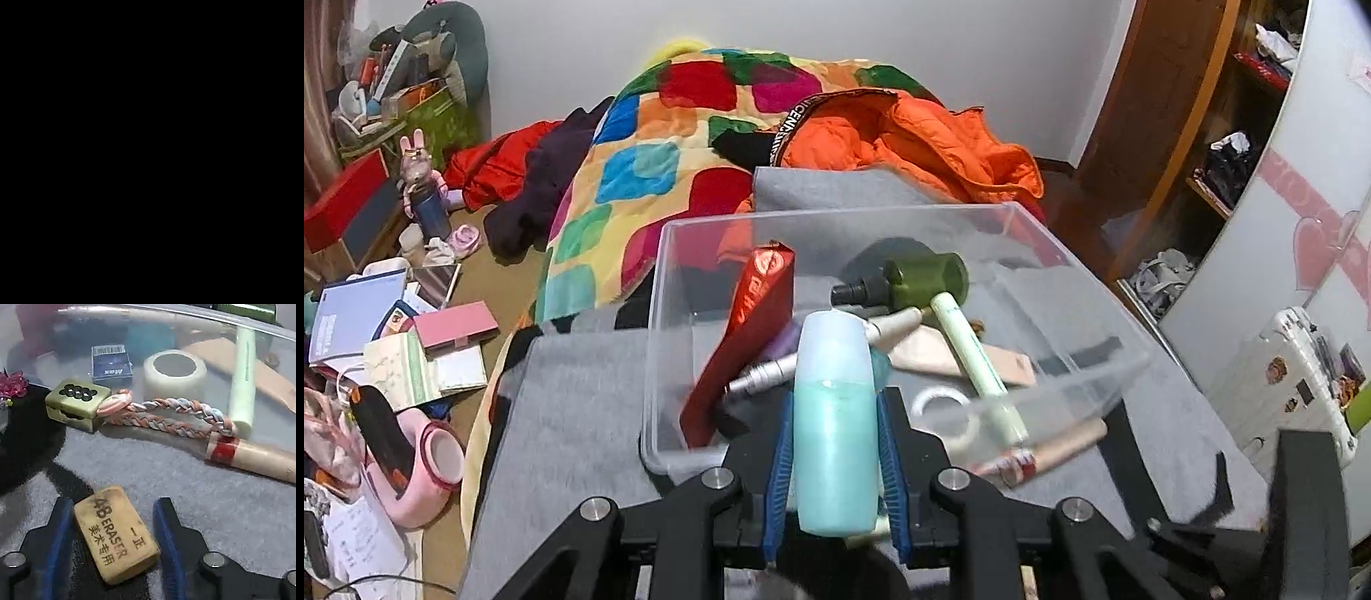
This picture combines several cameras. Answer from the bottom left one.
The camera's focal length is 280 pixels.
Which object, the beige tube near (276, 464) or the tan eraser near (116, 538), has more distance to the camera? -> beige tube
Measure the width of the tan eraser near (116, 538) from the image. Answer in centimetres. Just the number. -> 2.4
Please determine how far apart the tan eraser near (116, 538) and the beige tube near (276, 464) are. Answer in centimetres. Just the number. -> 8.8
